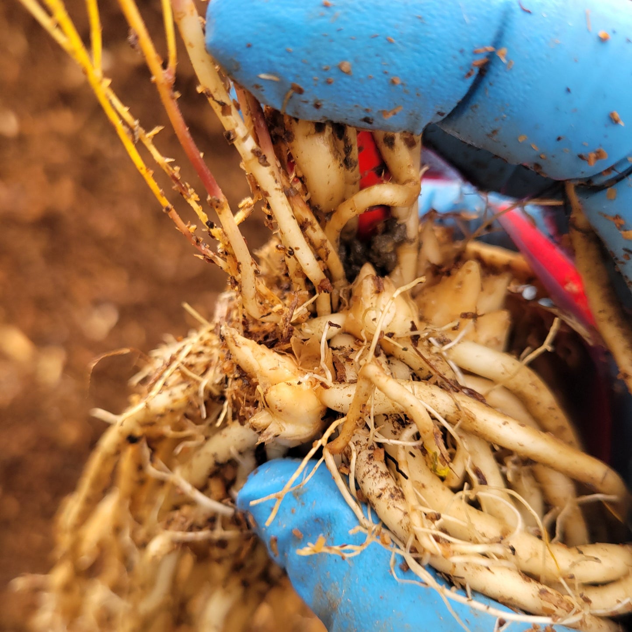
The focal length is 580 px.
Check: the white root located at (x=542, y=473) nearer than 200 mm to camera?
yes

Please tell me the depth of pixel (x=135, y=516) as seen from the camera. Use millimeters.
131

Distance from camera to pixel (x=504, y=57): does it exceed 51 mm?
yes

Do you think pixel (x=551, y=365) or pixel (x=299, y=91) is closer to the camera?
pixel (x=299, y=91)

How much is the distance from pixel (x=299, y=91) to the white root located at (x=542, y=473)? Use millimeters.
78

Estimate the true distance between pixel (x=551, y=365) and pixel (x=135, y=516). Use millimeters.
98

